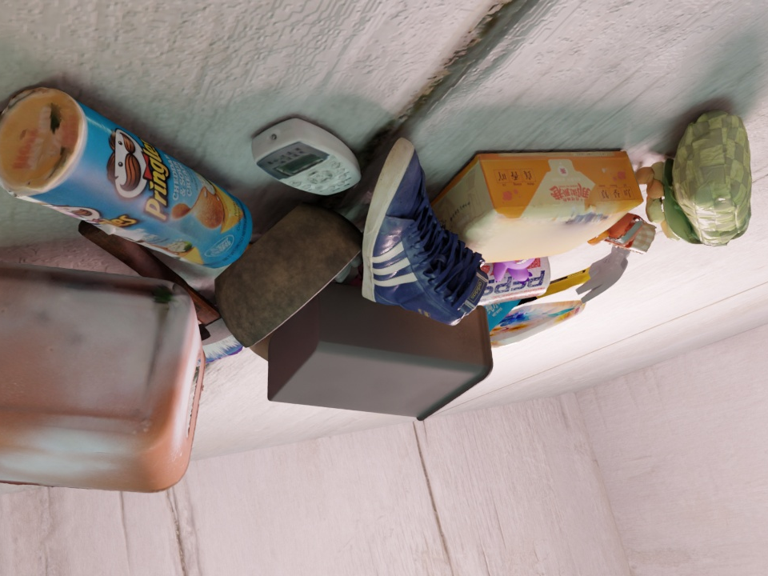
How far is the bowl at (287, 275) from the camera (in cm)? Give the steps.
Endpoints: (225, 325), (347, 220)
Physical size ~ 15.9 cm
Size in pixels = sqrt((347 - 225)**2 + (325 - 220)**2) = 161 px
Focal length ~ 730 px
Depth = focal length * physical size / size in pixels = 730 * 15.9 / 161 = 72.1 cm
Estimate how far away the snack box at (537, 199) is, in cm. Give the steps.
Endpoints: (432, 207), (643, 201)
Physical size ~ 23.3 cm
Size in pixels = sqrt((643 - 432)**2 + (207 - 201)**2) = 211 px
Depth = focal length * physical size / size in pixels = 730 * 23.3 / 211 = 80.6 cm
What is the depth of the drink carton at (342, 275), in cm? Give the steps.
Endpoints: (248, 249), (362, 262)
Physical size ~ 13.3 cm
Size in pixels = sqrt((362 - 248)**2 + (262 - 249)**2) = 115 px
Depth = focal length * physical size / size in pixels = 730 * 13.3 / 115 = 84.4 cm
